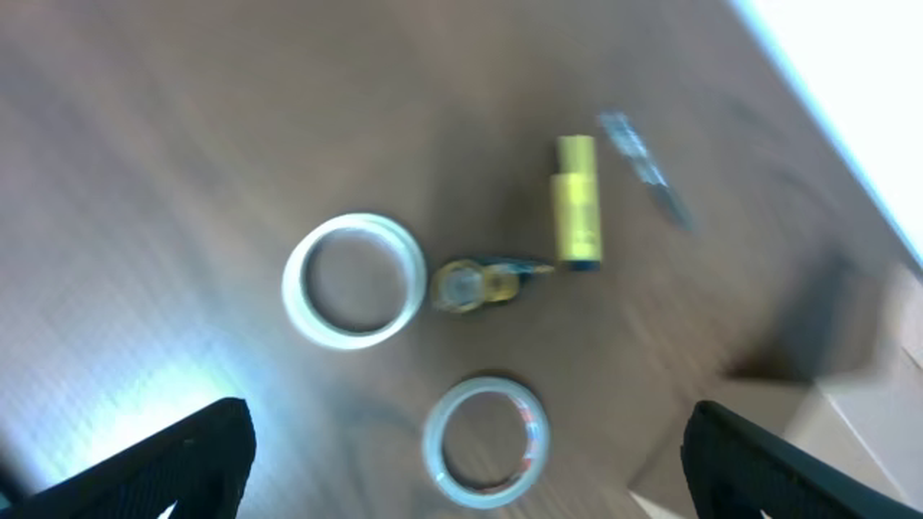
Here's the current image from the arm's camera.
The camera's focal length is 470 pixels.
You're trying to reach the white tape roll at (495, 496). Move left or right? Right
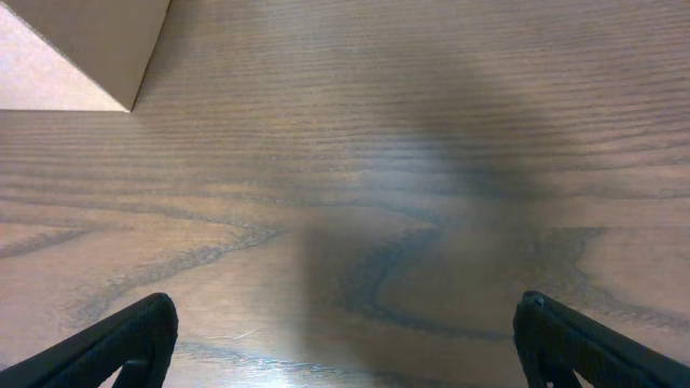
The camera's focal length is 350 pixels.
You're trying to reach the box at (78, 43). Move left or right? Left
